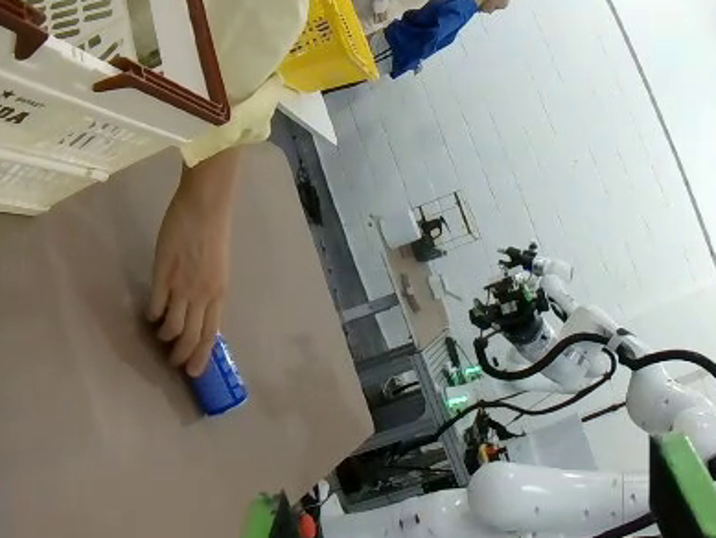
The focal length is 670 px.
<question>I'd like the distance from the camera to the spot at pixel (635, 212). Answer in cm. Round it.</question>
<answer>Around 307 cm.</answer>
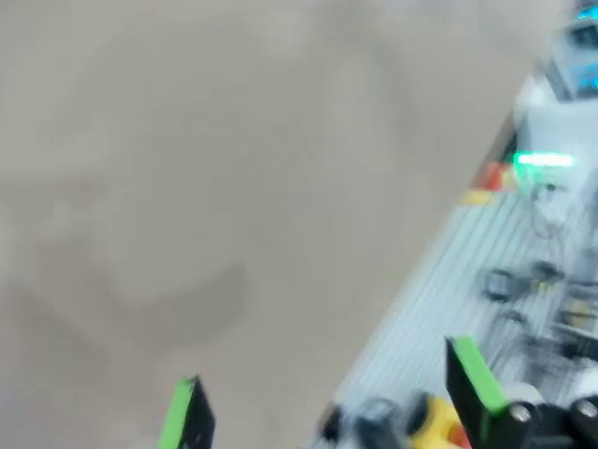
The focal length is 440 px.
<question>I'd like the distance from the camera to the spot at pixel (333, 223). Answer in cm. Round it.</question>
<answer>Around 36 cm.</answer>
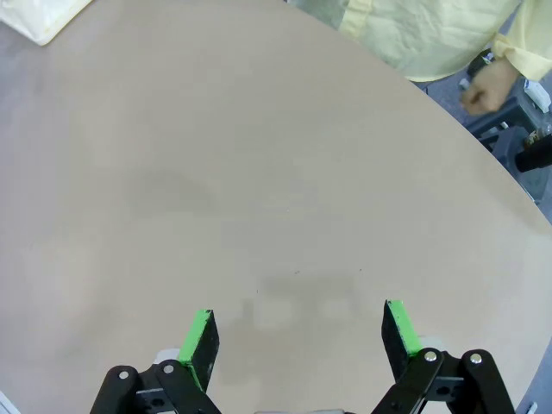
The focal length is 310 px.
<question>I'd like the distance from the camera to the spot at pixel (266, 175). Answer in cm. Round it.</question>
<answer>Around 27 cm.</answer>
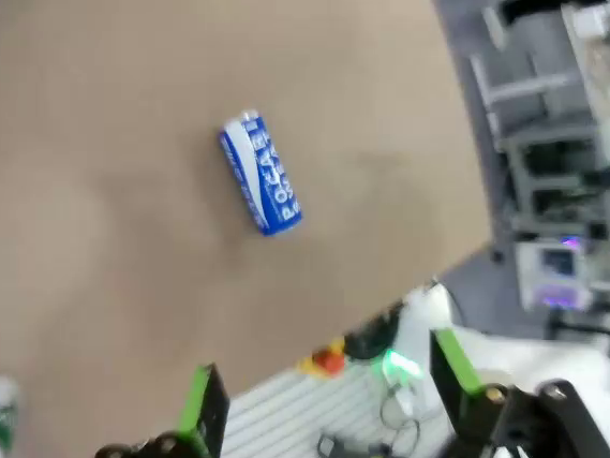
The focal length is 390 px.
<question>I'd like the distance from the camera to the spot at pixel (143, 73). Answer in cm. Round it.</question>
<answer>Around 39 cm.</answer>
